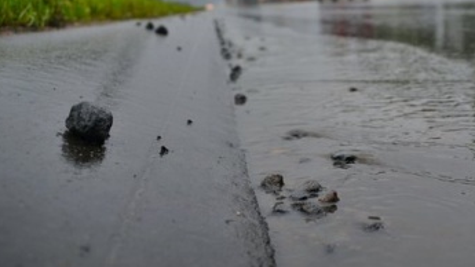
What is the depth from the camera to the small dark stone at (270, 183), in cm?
164.5
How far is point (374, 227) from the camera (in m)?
1.31
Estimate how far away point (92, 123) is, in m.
1.50
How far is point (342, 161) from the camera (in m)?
1.84
